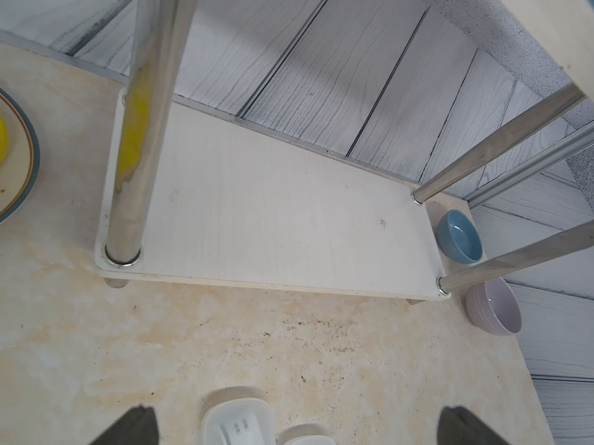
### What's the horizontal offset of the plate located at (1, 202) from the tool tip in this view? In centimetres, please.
Left by 25.4 centimetres

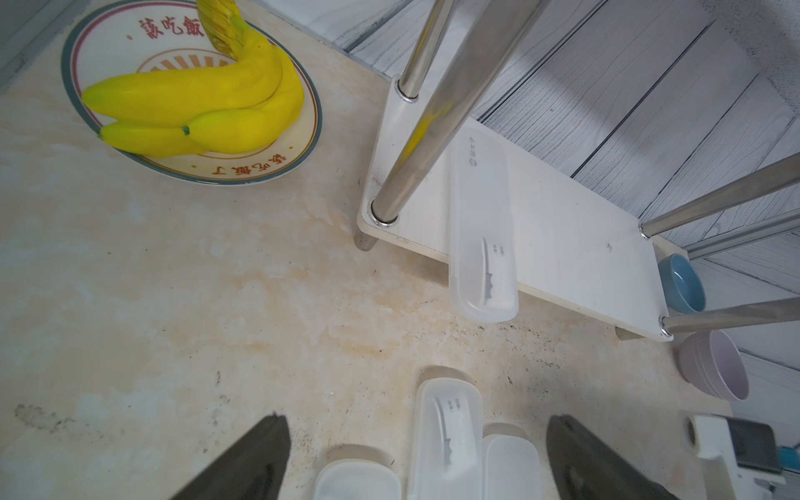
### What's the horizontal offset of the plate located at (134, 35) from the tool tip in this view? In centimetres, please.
Left by 25.3 centimetres

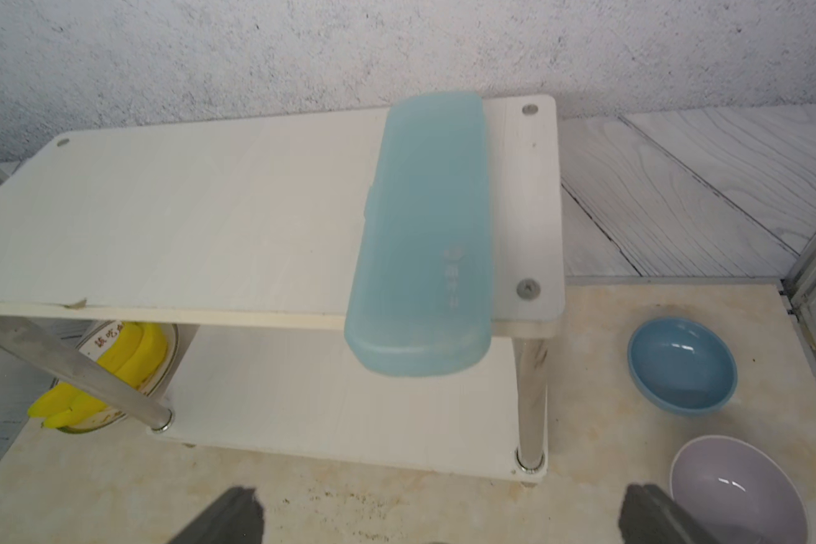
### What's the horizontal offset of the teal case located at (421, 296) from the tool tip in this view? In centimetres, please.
Left by 1.2 centimetres

